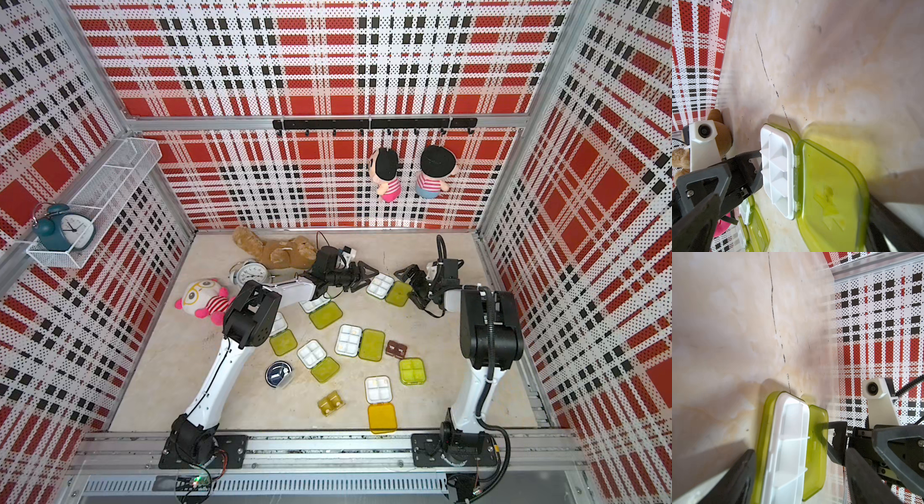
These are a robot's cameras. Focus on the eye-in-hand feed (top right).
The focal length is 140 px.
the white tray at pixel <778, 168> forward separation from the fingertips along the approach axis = 5.5 cm.
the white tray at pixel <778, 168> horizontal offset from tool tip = Left by 1.0 cm.
